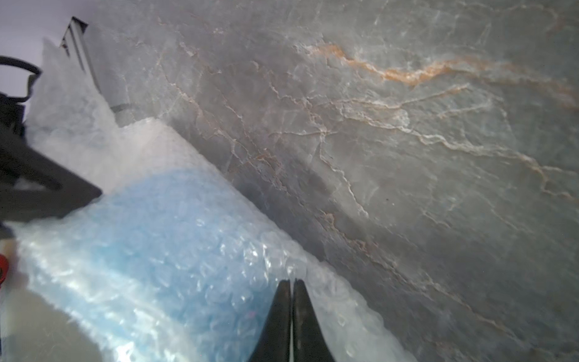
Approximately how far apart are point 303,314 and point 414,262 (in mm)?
72

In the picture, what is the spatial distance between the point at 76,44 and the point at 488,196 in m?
0.62

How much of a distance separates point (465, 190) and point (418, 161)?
0.080 feet

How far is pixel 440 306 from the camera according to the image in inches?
4.12

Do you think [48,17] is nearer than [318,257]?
No

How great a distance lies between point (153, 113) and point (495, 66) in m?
0.30

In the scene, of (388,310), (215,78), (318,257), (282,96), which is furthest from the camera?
(215,78)

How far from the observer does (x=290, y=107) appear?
0.504 ft

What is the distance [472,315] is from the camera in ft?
0.33

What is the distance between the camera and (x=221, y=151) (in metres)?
0.18

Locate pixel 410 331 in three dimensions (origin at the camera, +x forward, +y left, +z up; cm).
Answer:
(11.0, -6.3, -7.3)

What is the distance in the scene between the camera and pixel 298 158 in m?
0.15

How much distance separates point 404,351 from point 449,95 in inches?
5.02

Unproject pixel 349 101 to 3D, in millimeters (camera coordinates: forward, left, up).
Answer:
(133, -39, 48)

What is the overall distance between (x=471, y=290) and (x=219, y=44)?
0.25m

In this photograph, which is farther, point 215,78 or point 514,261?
point 215,78

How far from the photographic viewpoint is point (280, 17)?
16.5cm

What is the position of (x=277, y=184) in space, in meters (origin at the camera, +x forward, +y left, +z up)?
(0.153, 0.008, -0.002)

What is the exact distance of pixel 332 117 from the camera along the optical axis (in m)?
0.14

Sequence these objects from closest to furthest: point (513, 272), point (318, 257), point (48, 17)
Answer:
point (513, 272) → point (318, 257) → point (48, 17)

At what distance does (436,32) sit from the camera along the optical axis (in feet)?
0.37

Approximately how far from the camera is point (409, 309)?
111 mm

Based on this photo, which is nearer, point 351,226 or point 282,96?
point 351,226
